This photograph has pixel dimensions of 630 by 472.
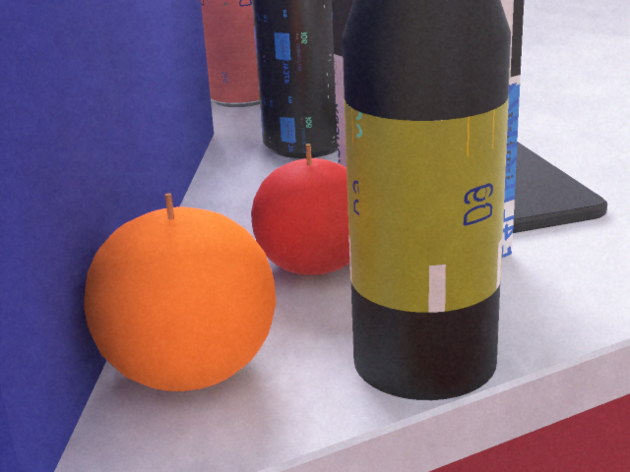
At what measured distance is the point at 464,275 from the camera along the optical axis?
0.34 m

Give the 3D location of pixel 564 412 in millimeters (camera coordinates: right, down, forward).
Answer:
(106, 75, 389)

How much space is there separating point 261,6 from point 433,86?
296 millimetres

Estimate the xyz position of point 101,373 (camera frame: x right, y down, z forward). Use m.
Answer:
(-0.091, 0.058, 0.389)

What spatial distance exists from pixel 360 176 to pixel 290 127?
0.893 ft

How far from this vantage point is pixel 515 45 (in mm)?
422

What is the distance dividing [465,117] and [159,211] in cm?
12.9

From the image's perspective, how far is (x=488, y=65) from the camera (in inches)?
12.19

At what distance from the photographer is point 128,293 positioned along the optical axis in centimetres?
33.7

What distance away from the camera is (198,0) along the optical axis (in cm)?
62.1

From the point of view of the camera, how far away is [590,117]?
66.3cm

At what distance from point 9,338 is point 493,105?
180 millimetres

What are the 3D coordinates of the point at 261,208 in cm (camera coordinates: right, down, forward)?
(-2.6, -1.3, 44.0)

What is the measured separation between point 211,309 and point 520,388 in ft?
0.43

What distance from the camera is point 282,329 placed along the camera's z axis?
41.4cm

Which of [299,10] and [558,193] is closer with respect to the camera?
[558,193]

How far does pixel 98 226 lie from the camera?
15.37 inches

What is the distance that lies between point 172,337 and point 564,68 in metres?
0.55

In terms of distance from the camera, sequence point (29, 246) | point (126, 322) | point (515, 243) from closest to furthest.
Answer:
1. point (29, 246)
2. point (126, 322)
3. point (515, 243)

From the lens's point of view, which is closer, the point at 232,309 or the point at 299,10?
the point at 232,309

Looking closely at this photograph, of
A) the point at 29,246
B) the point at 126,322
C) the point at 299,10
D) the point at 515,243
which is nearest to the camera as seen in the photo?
the point at 29,246

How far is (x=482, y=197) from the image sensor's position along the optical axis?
329 millimetres
